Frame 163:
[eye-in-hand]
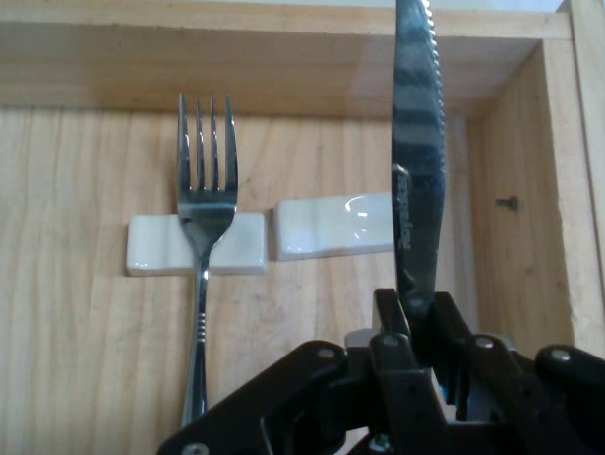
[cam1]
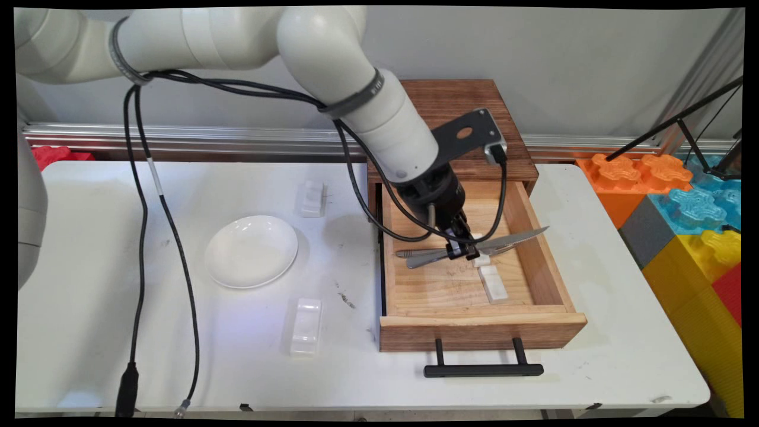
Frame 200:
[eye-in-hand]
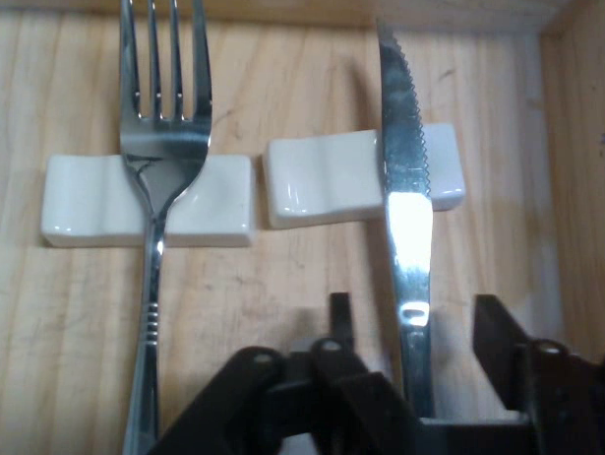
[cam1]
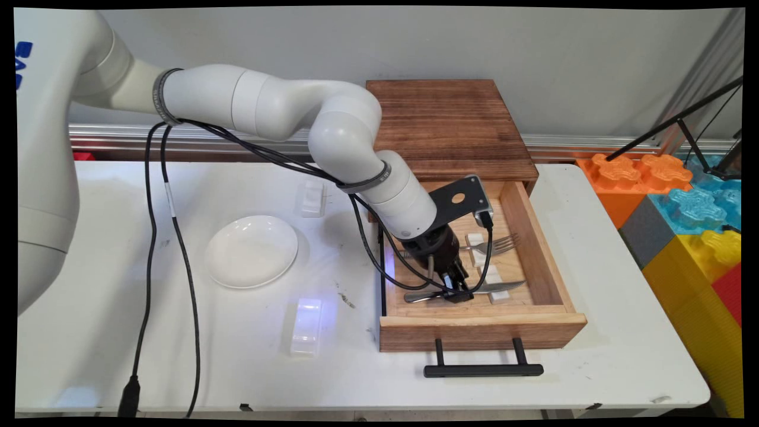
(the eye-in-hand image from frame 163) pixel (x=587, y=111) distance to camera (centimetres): 28.2
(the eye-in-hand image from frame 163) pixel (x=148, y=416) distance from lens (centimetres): 31.8
